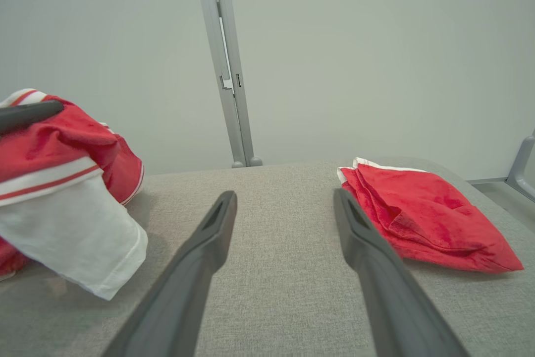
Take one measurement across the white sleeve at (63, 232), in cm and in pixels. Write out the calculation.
Physical size: about 7.4 cm
Endpoints: (40, 262), (103, 183)
Size in the image = sqrt((103 - 40)^2 + (262 - 183)^2) = 101 px
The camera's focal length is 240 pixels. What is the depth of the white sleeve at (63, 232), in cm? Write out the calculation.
Distance = focal length * physical size / size in the image = 240 * 7.4 / 101 = 17.6 cm
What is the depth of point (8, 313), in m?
0.227
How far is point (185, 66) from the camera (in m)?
0.636
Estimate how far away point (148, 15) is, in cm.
57.6
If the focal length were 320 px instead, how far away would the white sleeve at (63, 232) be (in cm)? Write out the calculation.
Distance = focal length * physical size / size in the image = 320 * 7.4 / 101 = 23.4 cm
